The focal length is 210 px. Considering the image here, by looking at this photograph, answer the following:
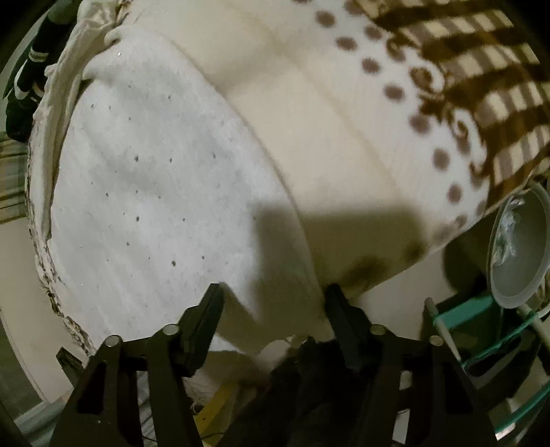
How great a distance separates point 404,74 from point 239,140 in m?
0.08

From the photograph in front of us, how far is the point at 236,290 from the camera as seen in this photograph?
0.380ft

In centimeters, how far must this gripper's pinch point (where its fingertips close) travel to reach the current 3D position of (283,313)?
1.8

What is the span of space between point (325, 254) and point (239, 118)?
7.6cm

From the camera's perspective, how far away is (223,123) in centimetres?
8.7

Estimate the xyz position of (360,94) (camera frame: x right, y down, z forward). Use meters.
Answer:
(0.036, -0.059, 0.071)

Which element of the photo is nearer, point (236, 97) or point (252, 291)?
point (236, 97)

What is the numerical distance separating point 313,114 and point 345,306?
0.09m

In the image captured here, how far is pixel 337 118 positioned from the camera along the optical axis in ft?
0.25

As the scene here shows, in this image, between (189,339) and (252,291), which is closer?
(189,339)

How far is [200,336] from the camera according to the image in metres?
0.08

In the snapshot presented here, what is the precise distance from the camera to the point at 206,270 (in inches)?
4.62

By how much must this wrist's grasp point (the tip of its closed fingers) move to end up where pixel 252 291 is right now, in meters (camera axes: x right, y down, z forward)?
(-0.014, -0.005, -0.016)

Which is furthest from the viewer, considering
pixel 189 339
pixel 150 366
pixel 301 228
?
pixel 301 228

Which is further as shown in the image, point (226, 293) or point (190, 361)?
point (226, 293)

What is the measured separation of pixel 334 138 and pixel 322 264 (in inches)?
2.32

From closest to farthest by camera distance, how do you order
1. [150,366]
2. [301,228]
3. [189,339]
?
1. [150,366]
2. [189,339]
3. [301,228]

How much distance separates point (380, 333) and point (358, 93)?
0.323 feet

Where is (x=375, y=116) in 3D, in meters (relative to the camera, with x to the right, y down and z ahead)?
(0.042, -0.049, 0.072)

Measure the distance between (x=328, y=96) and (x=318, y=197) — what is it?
47 millimetres

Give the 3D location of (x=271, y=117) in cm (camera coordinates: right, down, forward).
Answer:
(-0.2, -5.1, 8.3)

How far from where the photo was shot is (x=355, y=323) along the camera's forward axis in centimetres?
7.7

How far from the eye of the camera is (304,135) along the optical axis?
83 mm

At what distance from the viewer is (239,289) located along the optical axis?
0.377 ft

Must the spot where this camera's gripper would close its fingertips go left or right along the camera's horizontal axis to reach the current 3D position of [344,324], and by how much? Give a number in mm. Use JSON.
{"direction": "right", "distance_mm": 28}

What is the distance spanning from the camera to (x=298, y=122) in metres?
0.08
